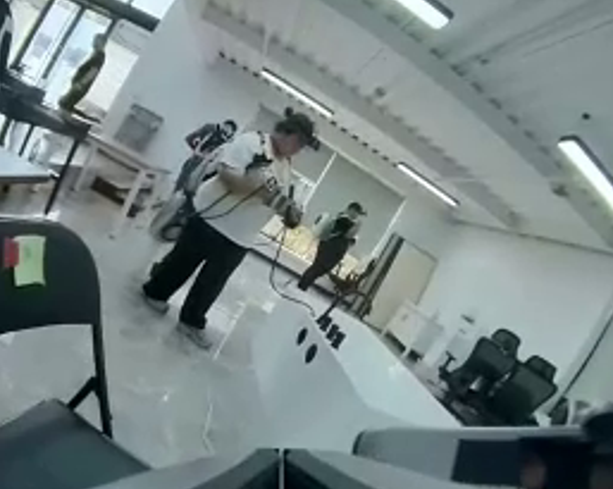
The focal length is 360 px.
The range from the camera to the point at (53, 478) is 0.47 m.
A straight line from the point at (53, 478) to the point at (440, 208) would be 5.80 m long.
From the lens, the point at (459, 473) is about 0.14 m away.
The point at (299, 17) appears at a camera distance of 3.61 m.
